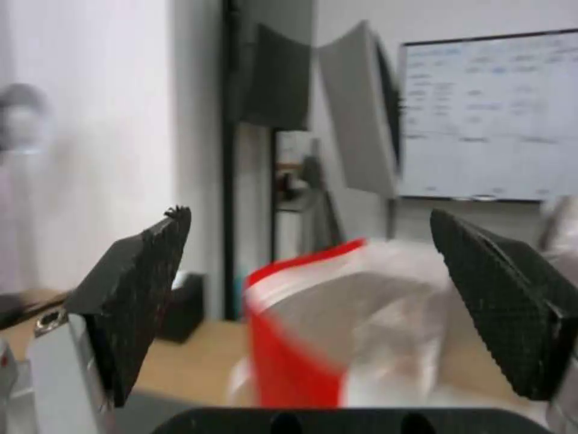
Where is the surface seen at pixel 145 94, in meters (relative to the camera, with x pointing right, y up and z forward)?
(-0.375, 0.238, 0.747)

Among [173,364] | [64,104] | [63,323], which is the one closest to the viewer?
[63,323]

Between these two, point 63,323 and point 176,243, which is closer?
point 63,323

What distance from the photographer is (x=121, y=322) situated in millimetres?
79

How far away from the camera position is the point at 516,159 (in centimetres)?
243.0

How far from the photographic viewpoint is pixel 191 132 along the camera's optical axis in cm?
82.4

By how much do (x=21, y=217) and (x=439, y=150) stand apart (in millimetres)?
2755

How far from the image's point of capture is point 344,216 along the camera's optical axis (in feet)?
9.432

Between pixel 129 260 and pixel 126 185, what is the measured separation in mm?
829

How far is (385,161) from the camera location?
1.433 m

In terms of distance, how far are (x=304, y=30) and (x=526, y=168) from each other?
2.281 meters

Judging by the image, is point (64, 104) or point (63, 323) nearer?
point (63, 323)

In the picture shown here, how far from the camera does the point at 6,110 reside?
0.636m

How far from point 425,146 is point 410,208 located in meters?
0.447

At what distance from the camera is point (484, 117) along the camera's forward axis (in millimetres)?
2447

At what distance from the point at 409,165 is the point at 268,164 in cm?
178.2

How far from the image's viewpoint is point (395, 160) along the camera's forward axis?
144.4cm

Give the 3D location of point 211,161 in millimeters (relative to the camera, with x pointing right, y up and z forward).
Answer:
(-253, 134, 927)

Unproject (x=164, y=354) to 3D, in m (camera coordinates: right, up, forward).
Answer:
(-0.290, -0.235, 0.664)

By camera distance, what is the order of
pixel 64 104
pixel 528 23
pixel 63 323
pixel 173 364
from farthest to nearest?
pixel 528 23
pixel 64 104
pixel 173 364
pixel 63 323

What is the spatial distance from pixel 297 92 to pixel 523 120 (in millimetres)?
2240

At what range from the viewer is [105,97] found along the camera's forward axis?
2.560 ft

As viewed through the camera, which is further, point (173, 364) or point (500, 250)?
point (173, 364)
